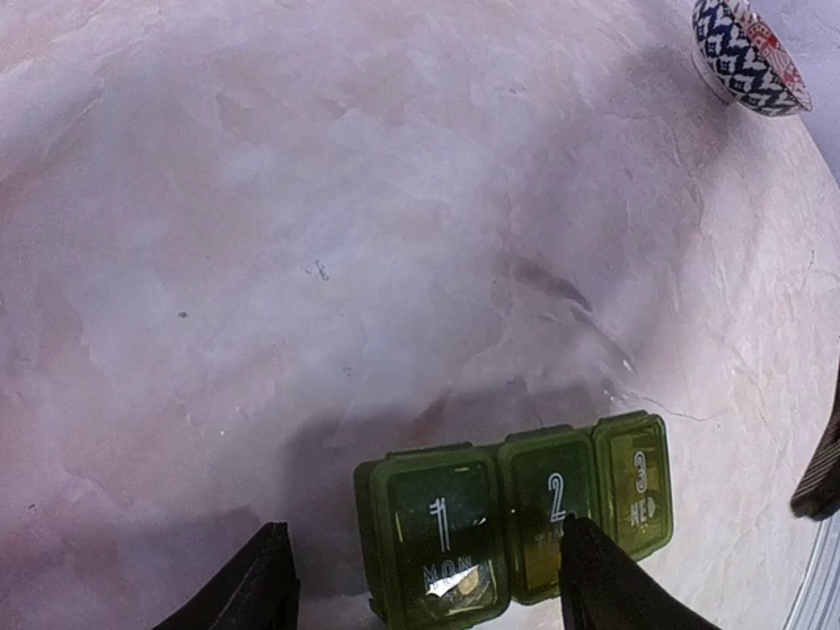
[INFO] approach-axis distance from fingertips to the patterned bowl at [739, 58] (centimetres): 19.2
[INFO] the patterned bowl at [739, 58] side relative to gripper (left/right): right
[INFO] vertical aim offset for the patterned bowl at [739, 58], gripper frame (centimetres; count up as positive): +13.8
